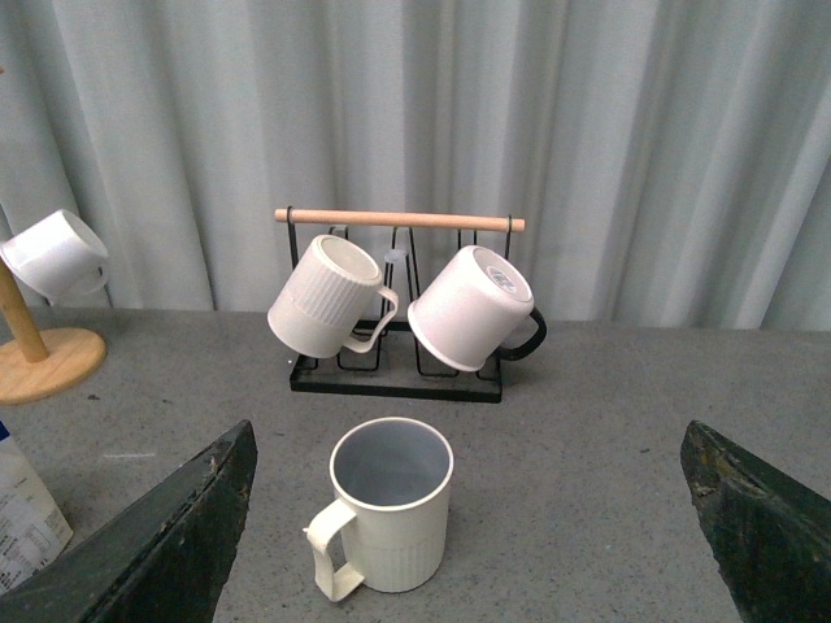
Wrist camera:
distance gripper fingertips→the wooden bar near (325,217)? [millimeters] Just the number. 450
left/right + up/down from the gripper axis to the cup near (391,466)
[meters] 0.028 left / 0.236 down
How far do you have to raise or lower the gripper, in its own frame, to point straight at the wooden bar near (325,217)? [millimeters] 104 down
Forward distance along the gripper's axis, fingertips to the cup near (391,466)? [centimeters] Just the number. 21.8
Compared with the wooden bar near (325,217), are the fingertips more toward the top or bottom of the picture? bottom
